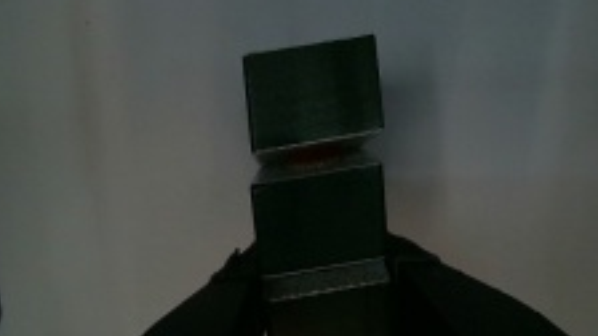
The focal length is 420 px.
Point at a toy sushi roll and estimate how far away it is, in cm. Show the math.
Location: (319, 105)
Endpoints: (247, 104), (377, 85)
Size in pixels = sqrt((377 - 247)^2 + (104 - 85)^2) = 131 px
Actual size: about 3.3 cm
Distance = focal length * actual size / size in pixels = 420 * 3.3 / 131 = 10.6 cm
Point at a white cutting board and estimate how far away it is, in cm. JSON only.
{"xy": [118, 57], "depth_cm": 17.6}
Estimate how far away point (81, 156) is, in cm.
18.8
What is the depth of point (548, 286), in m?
0.164
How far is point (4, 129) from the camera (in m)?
0.192
